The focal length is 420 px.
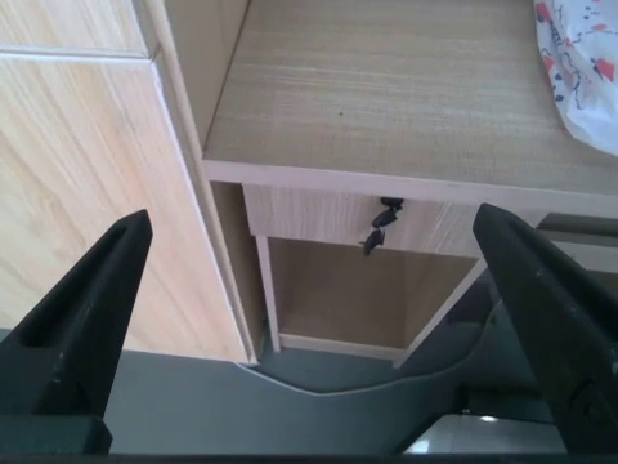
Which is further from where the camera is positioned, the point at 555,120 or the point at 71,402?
the point at 555,120

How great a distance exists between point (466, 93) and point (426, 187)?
0.117 metres

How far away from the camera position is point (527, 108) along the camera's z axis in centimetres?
40.8

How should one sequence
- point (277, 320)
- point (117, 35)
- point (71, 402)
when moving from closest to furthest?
point (71, 402) < point (117, 35) < point (277, 320)

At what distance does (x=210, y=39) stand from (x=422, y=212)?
0.813 ft

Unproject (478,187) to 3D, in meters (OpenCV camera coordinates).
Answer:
(0.138, -0.036, 0.362)

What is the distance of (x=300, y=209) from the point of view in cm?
43.3

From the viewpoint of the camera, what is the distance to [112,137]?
0.322m

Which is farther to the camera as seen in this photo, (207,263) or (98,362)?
(207,263)

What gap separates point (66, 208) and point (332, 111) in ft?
0.926

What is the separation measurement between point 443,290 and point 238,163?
424 millimetres

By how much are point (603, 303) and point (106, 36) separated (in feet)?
0.906

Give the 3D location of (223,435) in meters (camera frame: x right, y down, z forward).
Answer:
(-0.181, 0.429, 0.874)

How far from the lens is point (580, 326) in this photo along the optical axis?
0.088 m

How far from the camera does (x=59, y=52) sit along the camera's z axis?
0.259 m

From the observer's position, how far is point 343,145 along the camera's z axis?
1.228 feet

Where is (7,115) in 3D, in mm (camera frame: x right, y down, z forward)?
(-233, -90, 307)

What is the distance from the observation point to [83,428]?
0.061 meters

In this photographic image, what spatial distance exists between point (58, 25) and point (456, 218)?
1.185 ft

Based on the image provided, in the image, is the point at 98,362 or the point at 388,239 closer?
the point at 98,362

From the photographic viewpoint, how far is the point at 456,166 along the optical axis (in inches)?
14.47

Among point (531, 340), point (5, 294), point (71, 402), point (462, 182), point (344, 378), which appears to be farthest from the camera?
point (344, 378)

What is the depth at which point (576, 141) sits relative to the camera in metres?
0.389
